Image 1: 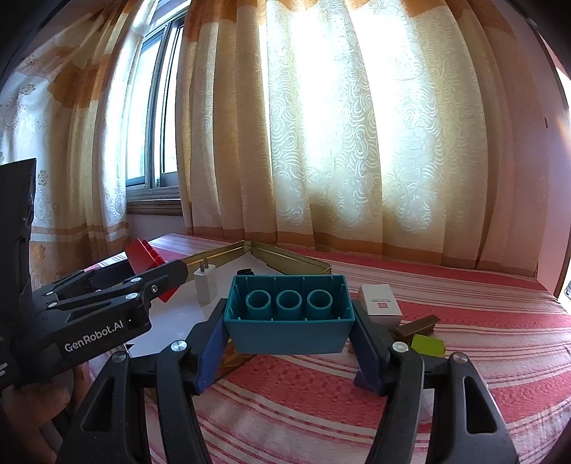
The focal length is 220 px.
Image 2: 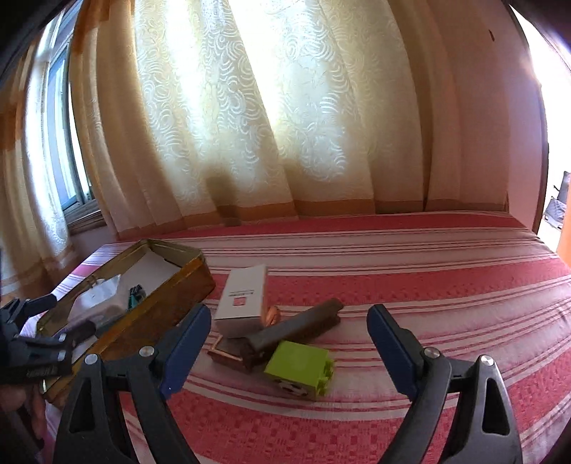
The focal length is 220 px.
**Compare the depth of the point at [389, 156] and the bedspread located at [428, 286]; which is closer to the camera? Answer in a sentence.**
That's the bedspread located at [428, 286].

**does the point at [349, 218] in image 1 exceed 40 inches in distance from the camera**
nope

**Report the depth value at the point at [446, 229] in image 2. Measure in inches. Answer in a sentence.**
It's 12.1 inches away.

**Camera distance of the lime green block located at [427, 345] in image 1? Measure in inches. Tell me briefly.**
Somewhere near 6.9 inches.

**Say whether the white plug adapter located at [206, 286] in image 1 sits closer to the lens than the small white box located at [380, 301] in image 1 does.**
nope

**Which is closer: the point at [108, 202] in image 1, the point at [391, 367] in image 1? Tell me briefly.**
the point at [391, 367] in image 1

